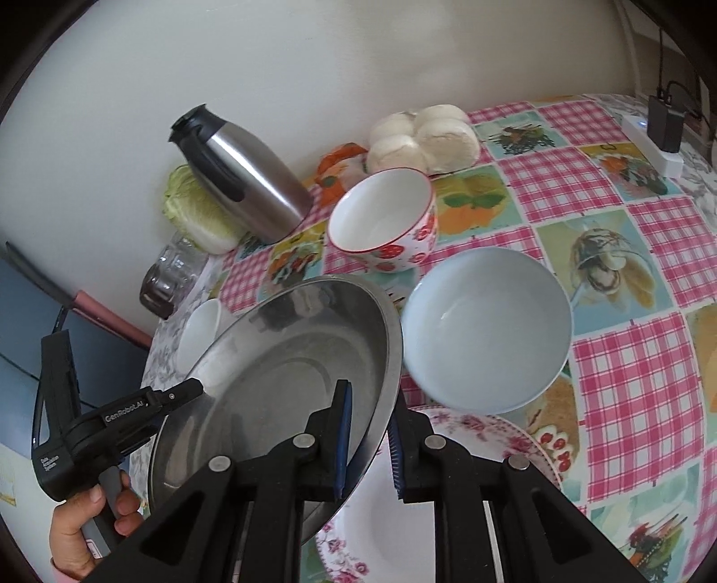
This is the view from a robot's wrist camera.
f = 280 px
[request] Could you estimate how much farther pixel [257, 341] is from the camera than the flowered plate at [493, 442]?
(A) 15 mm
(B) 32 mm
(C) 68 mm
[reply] C
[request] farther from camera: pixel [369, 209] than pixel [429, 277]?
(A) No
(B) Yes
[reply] B
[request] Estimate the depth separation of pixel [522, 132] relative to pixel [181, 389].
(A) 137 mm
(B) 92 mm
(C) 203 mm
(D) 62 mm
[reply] B
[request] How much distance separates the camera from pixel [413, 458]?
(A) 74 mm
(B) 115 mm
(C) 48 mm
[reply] A
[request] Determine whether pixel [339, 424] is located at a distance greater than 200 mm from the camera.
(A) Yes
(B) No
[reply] B
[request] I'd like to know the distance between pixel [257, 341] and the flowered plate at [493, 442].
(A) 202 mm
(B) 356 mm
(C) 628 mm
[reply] A
